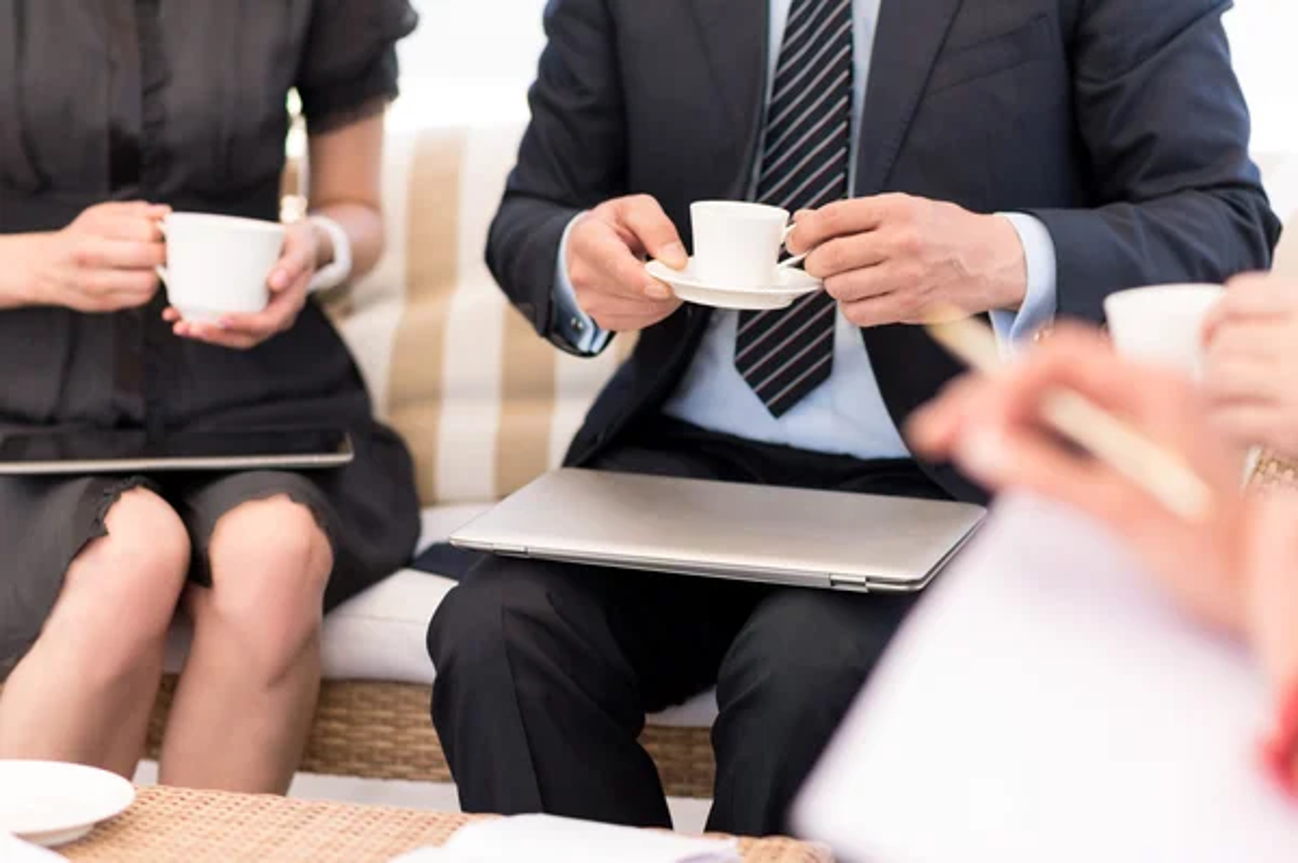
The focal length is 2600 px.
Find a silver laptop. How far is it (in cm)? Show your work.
Position in the image: (727, 530)
Opposite edges: (459, 530), (965, 539)
Size in pixels = √((965 − 459)² + (539 − 530)²) = 506 px
Actual size ≈ 32.1 cm
Distance from the camera = focal length × actual size / size in pixels = 2600 × 32.1 / 506 = 164.9 cm
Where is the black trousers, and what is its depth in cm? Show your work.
Position in the image: (654, 654)
Opposite edges: (442, 740), (944, 494)
Size in pixels = √((944 − 442)² + (740 − 494)²) = 559 px
Actual size ≈ 35.3 cm
Distance from the camera = focal length × actual size / size in pixels = 2600 × 35.3 / 559 = 164.2 cm
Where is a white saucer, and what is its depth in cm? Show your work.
Position in the image: (738, 295)
Opposite edges: (650, 273), (823, 288)
Size in pixels = √((823 − 650)² + (288 − 273)²) = 174 px
Actual size ≈ 10.7 cm
Distance from the camera = focal length × actual size / size in pixels = 2600 × 10.7 / 174 = 159.9 cm
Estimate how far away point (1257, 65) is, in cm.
241.1
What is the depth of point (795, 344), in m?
1.81
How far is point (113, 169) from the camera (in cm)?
200.4
